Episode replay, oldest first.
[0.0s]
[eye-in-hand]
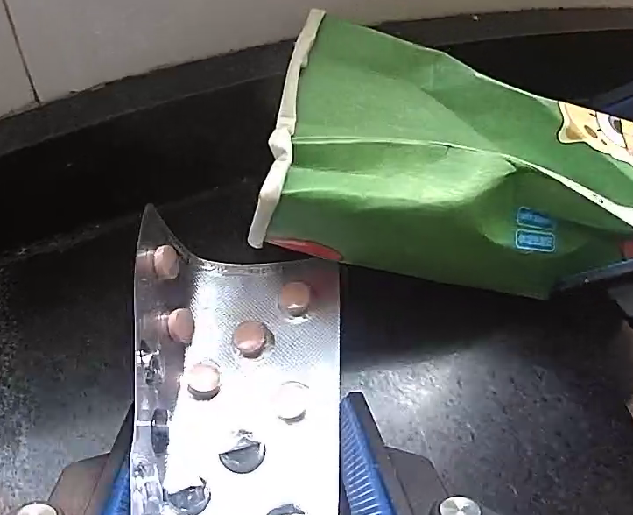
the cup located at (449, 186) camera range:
114 mm.
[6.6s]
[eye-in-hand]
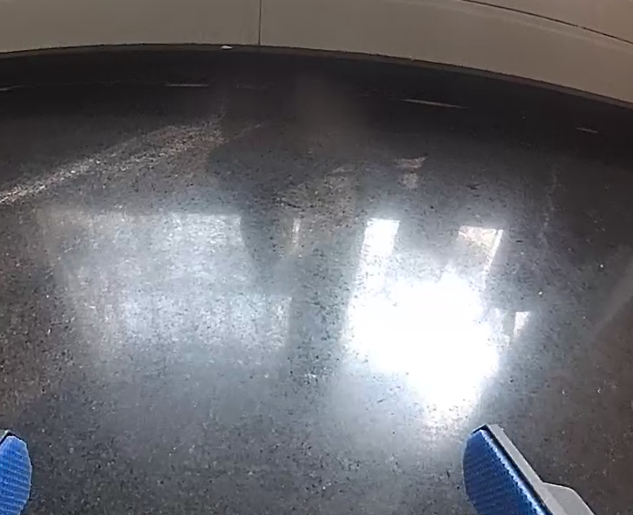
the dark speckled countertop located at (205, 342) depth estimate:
285 mm.
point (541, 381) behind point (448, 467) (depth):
45 mm.
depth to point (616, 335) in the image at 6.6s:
325 mm.
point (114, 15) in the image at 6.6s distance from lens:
475 mm.
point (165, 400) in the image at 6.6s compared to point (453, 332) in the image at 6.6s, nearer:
Point (165, 400) in the image at 6.6s.
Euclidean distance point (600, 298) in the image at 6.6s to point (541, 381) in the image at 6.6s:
104 mm.
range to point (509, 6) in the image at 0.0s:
179 mm.
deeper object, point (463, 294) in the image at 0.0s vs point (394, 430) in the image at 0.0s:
Point (463, 294) in the image at 0.0s.
